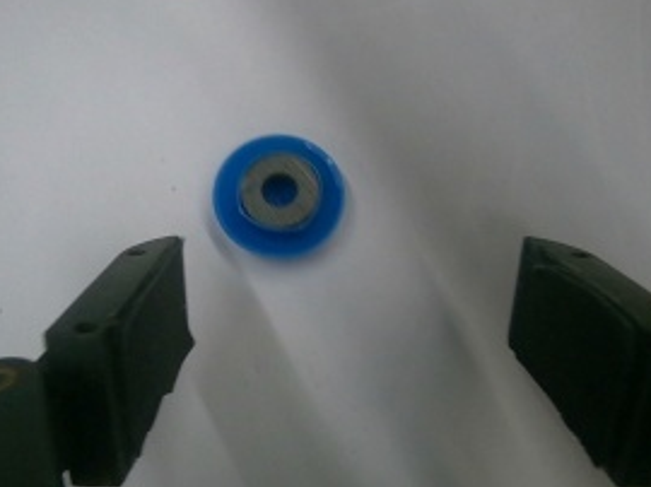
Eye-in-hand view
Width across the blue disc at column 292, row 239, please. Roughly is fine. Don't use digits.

One inch

